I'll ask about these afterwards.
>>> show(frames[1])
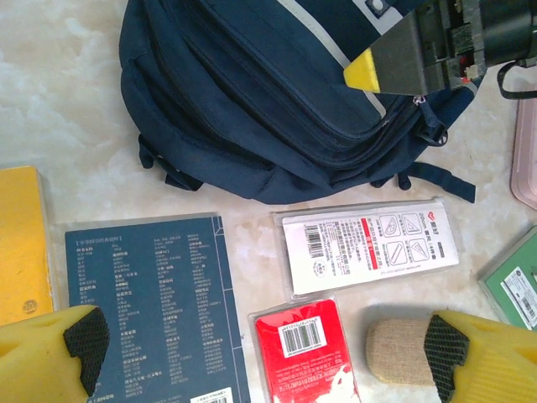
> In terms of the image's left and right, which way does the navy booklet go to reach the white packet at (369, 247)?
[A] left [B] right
B
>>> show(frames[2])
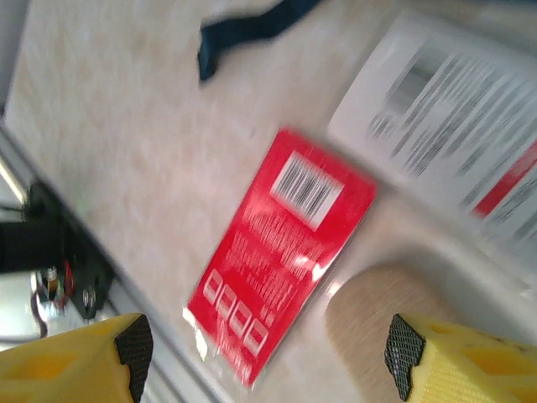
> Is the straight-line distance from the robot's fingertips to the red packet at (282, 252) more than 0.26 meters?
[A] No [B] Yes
A
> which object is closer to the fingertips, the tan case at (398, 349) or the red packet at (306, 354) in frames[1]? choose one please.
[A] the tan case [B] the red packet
B
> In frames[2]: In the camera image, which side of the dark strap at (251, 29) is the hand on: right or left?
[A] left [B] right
B
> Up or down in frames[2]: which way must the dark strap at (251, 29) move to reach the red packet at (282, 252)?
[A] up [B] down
B
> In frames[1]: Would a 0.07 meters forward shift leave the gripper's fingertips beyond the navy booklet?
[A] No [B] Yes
A
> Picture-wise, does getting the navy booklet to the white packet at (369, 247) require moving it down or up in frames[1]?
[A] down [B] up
B
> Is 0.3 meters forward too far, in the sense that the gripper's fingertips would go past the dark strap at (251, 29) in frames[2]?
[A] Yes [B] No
A
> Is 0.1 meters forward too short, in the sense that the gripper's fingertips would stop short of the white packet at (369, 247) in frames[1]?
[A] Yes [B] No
A
